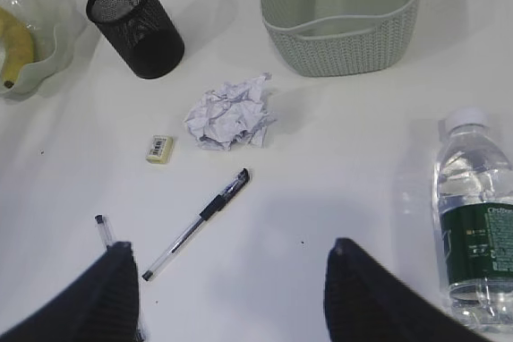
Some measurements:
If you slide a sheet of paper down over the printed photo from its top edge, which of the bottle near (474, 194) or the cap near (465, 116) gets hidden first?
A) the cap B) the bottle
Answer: A
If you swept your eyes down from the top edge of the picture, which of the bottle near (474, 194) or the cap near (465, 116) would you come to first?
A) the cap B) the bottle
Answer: A
